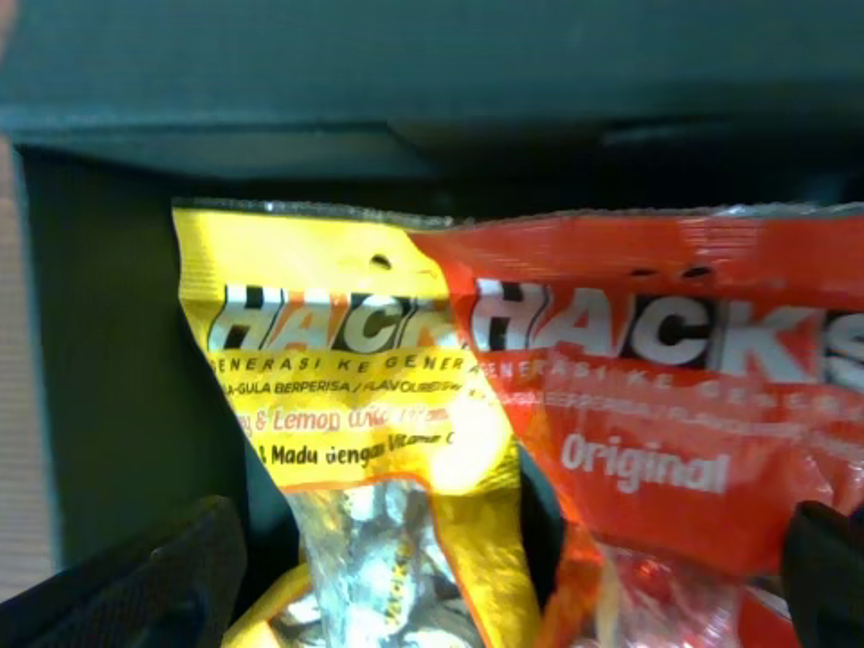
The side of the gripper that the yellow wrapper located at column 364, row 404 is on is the left.
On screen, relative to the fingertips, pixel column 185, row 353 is higher.
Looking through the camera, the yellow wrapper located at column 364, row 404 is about 14.1 centimeters away.
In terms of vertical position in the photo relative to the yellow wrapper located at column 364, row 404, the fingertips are further down.
